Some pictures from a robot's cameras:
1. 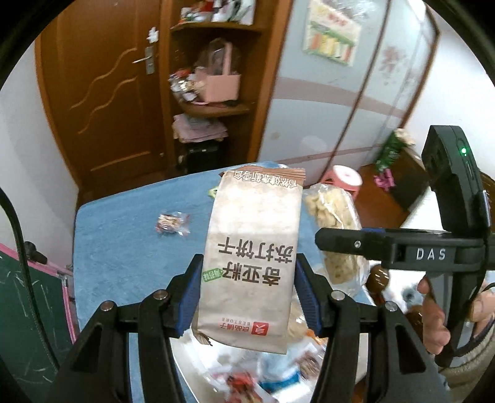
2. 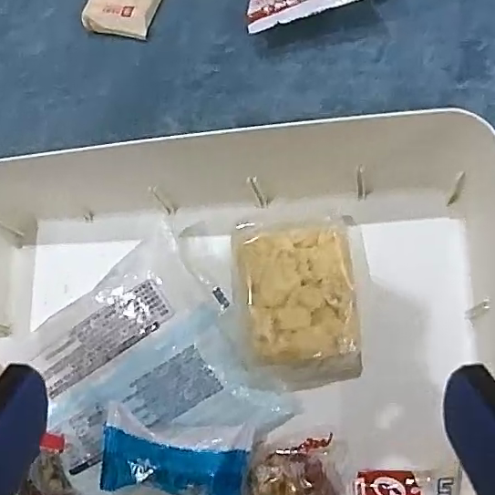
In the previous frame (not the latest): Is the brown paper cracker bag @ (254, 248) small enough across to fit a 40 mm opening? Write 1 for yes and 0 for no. 0
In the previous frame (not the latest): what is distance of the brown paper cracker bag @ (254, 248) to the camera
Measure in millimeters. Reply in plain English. About 108 mm from the camera.
